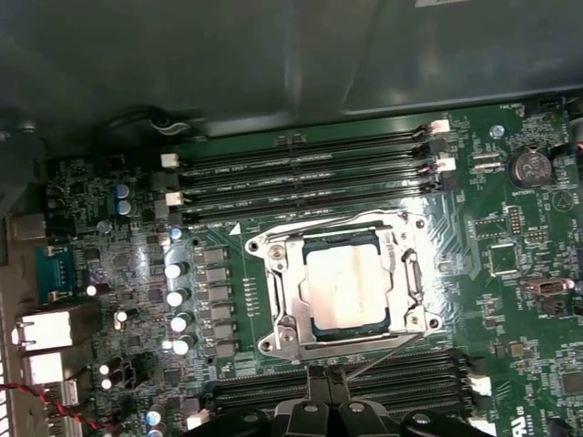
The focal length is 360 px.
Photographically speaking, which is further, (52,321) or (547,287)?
(547,287)

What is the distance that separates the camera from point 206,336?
19.9cm

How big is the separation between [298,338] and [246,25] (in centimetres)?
15.1

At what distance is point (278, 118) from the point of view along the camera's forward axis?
19.4 centimetres

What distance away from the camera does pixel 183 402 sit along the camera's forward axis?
184 mm

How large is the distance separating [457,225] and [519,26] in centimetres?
10.6

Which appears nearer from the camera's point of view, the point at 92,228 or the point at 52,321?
the point at 52,321

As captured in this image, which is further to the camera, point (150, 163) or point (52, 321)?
point (150, 163)

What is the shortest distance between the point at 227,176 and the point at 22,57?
106mm

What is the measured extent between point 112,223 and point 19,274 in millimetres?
49

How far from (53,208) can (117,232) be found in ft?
0.118

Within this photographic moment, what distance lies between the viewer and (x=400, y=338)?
0.652 ft

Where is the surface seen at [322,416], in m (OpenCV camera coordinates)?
(0.009, 0.056, 0.104)

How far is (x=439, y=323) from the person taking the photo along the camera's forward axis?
0.201 meters

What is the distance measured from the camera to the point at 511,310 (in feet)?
0.664

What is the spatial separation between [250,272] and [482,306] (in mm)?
132

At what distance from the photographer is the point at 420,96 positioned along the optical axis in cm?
18.5

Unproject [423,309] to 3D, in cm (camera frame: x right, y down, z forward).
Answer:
(7.2, 4.7, 19.7)

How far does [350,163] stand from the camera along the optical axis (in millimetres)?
201

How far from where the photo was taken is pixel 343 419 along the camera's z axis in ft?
0.345

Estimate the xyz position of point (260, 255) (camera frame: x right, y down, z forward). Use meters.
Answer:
(-0.016, 0.018, 0.200)
